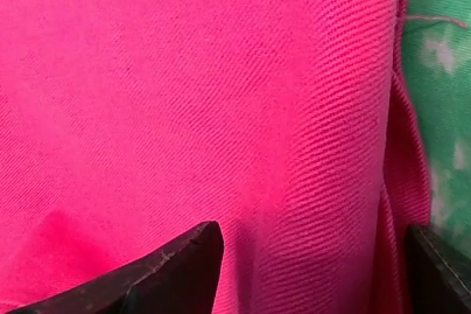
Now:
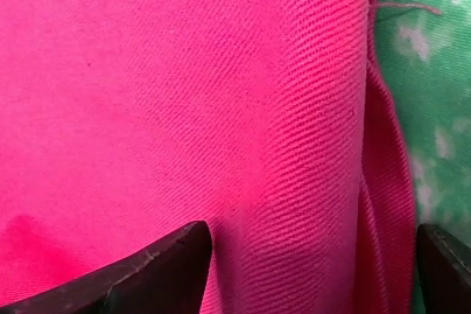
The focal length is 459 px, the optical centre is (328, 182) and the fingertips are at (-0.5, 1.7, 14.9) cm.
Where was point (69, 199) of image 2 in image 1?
[103, 197]
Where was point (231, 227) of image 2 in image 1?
[251, 229]
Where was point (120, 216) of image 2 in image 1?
[150, 215]
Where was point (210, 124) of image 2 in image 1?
[239, 129]
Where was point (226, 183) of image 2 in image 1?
[250, 187]
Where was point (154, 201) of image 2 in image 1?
[182, 202]
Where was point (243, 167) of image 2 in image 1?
[267, 171]
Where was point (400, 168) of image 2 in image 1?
[416, 178]
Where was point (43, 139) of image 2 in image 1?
[82, 139]
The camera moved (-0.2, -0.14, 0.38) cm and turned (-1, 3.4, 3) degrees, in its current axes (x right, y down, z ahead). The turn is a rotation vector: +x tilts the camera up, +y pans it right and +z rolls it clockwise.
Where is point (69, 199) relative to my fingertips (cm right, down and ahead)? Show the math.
Same point in image 1: (103, 197)
Lens distortion: small
Corrected for the turn = (103, 197) rotated by (1, -3.4, -3) degrees = (69, 202)
Parallax in y = 202 − 199 = 3 px, too small to triangulate
Depth ≈ 21.4 cm
Right of the camera = (x − centre x) × depth ÷ focal length = (69 − 328) × 21.4 ÷ 459 = -12.1 cm
Down from the camera = (y − centre y) × depth ÷ focal length = (199 − 182) × 21.4 ÷ 459 = 0.8 cm
From the fingertips = (right, down, depth) − fingertips = (-12.1, 0.8, 21.4) − (-0.5, 1.7, 14.9) = (-11.6, -0.9, 6.5) cm
Between the fingers? no
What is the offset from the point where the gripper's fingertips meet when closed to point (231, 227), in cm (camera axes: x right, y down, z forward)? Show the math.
Same point in image 1: (251, 229)
Lens distortion: small
Corrected for the turn = (251, 229) rotated by (1, -3.4, -3) degrees = (225, 226)
Parallax in x = 225 − 231 = -6 px, too small to triangulate
Depth ≈ 13.2 cm
Right of the camera = (x − centre x) × depth ÷ focal length = (231 − 328) × 13.2 ÷ 459 = -2.8 cm
Down from the camera = (y − centre y) × depth ÷ focal length = (227 − 182) × 13.2 ÷ 459 = 1.3 cm
From the fingertips = (right, down, depth) − fingertips = (-2.8, 1.3, 13.2) − (-0.5, 1.7, 14.9) = (-2.3, -0.4, -1.7) cm
Between the fingers? maybe
